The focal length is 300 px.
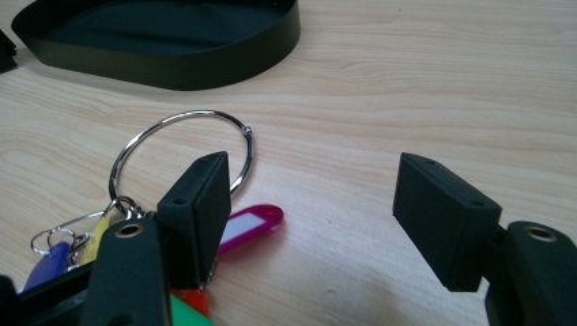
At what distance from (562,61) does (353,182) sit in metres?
0.171

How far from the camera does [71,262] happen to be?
128 millimetres

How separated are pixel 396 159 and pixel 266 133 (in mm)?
77

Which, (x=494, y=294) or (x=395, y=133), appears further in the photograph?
(x=395, y=133)

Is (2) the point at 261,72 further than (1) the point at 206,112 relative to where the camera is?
Yes

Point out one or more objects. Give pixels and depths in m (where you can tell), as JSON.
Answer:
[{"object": "ring", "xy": [180, 146]}, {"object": "magenta tag", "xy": [249, 224], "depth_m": 0.128}]

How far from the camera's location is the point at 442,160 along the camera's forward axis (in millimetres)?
153

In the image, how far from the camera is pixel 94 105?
0.739 ft

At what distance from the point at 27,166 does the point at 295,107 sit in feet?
0.580

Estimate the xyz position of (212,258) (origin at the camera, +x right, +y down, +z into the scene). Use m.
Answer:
(-0.020, 0.025, 0.077)

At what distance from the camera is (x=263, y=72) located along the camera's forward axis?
0.226 meters

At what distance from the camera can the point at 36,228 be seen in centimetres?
15.6

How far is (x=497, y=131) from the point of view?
0.530ft

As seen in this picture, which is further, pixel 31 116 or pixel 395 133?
pixel 31 116

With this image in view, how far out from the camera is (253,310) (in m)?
0.117

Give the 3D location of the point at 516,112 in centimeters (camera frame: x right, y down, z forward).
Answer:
(13.2, -2.9, 16.9)

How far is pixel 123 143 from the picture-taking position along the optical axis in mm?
192

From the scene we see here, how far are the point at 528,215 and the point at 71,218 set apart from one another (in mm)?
225
